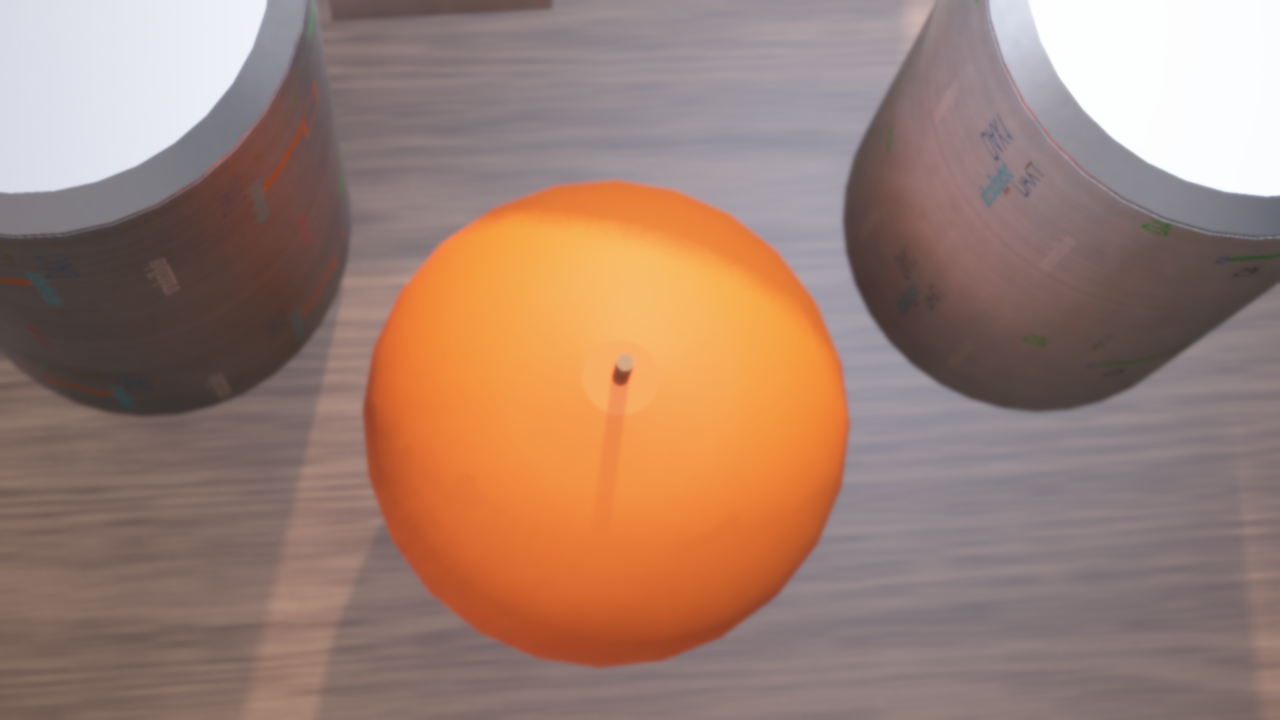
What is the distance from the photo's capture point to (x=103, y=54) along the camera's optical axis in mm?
277

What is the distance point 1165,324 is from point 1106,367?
0.029 metres

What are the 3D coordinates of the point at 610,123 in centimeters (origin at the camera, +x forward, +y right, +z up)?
(40.8, -0.5, 4.1)

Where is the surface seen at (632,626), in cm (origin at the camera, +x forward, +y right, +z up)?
(33.8, -0.1, -3.9)

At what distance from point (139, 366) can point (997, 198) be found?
0.426 feet

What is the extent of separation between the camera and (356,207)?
15.80 inches

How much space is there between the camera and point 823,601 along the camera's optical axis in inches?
15.46

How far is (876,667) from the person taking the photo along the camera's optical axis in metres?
0.391

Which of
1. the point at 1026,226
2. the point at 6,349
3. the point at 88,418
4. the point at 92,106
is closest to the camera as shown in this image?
the point at 92,106

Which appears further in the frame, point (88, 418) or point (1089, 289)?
point (88, 418)

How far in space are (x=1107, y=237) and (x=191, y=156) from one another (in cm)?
11.7

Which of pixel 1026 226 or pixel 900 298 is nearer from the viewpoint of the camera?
pixel 1026 226

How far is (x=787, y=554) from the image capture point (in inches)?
13.54

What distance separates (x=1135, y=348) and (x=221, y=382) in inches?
5.66

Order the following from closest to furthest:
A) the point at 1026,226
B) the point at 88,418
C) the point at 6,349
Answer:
the point at 1026,226
the point at 6,349
the point at 88,418

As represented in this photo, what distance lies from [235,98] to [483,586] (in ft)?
0.299

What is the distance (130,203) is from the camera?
0.908ft

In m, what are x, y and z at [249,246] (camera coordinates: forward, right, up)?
(0.318, -0.053, 0.015)

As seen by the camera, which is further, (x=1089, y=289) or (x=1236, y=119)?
(x=1089, y=289)

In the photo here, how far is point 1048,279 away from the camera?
326 millimetres

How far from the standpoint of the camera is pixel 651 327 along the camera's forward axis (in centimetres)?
33.0

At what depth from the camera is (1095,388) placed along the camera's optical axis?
14.96 inches
